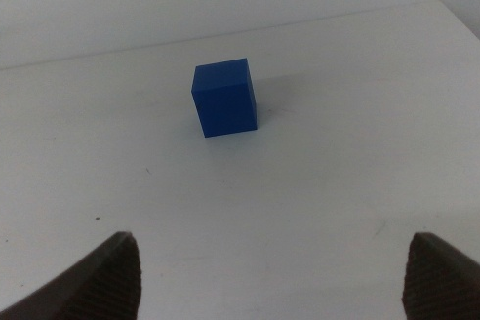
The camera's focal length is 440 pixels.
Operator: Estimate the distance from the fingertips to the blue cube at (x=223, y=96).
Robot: 289 millimeters
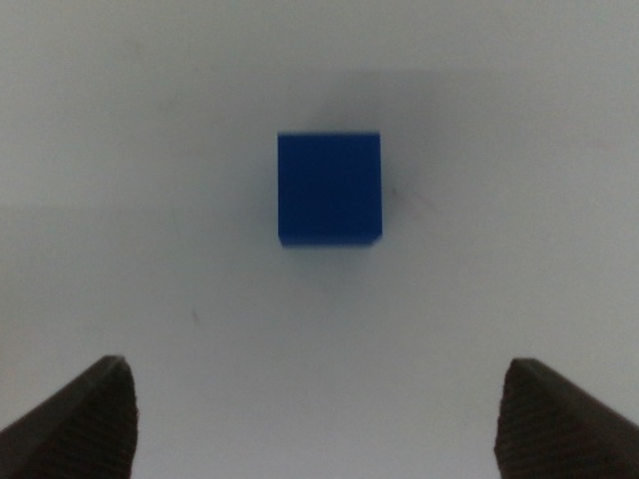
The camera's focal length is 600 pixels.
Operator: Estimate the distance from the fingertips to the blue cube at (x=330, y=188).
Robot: 183 millimeters
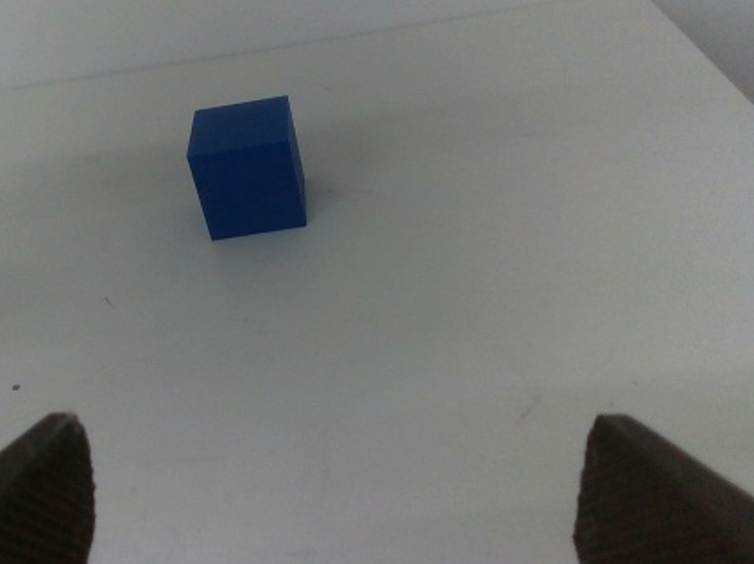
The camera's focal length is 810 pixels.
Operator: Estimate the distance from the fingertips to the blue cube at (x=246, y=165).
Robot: 290 millimeters
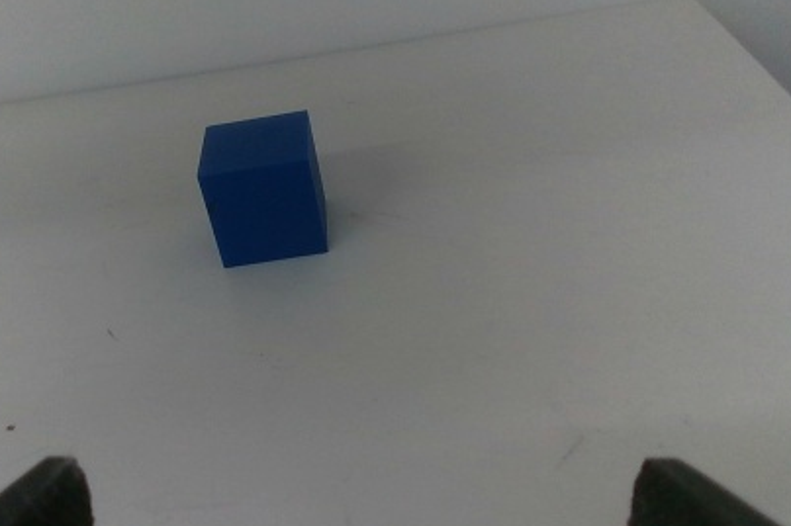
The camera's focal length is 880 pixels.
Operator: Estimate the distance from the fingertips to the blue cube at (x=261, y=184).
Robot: 289 millimeters
